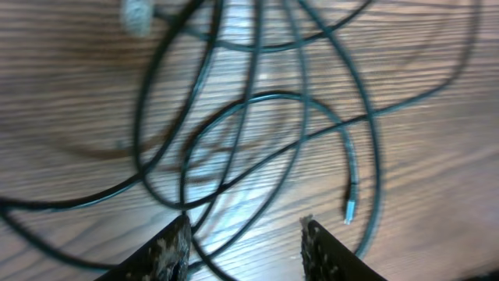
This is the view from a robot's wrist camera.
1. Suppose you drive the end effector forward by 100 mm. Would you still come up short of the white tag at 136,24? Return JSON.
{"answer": false}
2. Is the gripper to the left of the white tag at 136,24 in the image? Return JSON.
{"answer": false}
